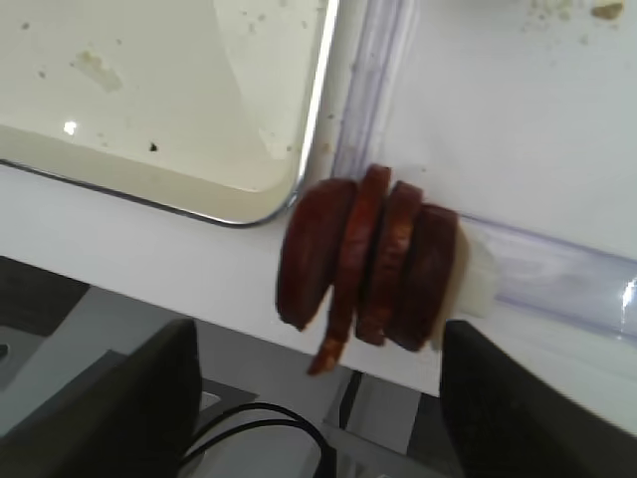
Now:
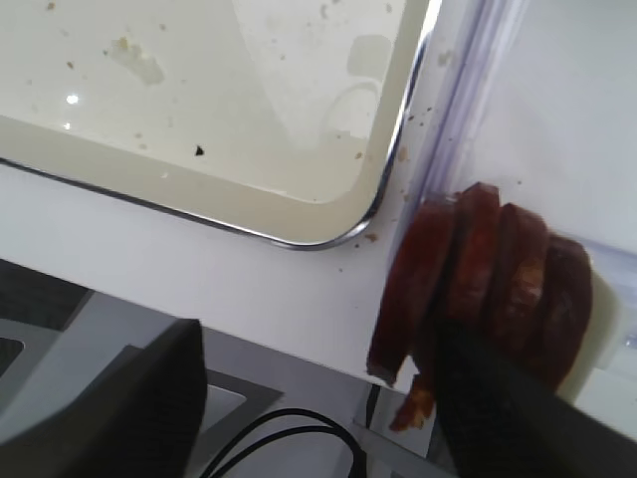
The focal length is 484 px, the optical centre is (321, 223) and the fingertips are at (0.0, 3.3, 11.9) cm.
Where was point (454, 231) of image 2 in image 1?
[349, 201]
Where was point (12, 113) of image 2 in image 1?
out of view
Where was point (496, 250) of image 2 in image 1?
[378, 213]
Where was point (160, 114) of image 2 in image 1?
[119, 115]
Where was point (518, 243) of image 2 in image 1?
[395, 207]
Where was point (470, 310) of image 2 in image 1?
[353, 259]
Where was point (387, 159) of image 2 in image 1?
[307, 149]
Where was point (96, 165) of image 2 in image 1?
[62, 159]
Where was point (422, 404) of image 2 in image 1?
[333, 351]
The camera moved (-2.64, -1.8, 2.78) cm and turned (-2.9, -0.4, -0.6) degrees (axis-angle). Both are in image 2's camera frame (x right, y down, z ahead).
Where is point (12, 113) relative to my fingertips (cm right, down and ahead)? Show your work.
Same point in image 1: out of view, so can't triangulate
Depth ≈ 20.5 cm
Right of the camera ≈ -12.9 cm
Down from the camera ≈ -4.6 cm
Offset = (right, down, depth) − fingertips = (-12.9, -4.6, 20.5) − (0.0, 3.3, 11.9) = (-12.9, -7.9, 8.6) cm
Between the fingers? no
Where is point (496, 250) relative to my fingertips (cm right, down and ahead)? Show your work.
Same point in image 1: (378, 213)
Lens distortion: small
Without the rotation = (378, 213) rotated by (2.9, 0.4, 0.6) degrees = (382, 189)
Shift in x = 382 − 496 = -114 px
Pixels from centre = 382 − 321 = 61 px
Depth = (focal length × move right − pixels from centre × move ahead) ÷ shift = (484 × (-2.64) − 61 × 2.78) ÷ (-114) = (-1277.76 − 169.58) ÷ (-114) = -1447.34 ÷ (-114) = 12.7 cm
Right of the camera = (x − centre x) × depth ÷ focal length = (496 − 321) × 12.7 ÷ 484 = 4.6 cm
Down from the camera = (y − centre y) × depth ÷ focal length = (250 − 223) × 12.7 ÷ 484 = 0.7 cm
Offset = (right, down, depth) − fingertips = (4.6, 0.7, 12.7) − (0.0, 3.3, 11.9) = (4.6, -2.6, 0.8) cm
Between the fingers? no
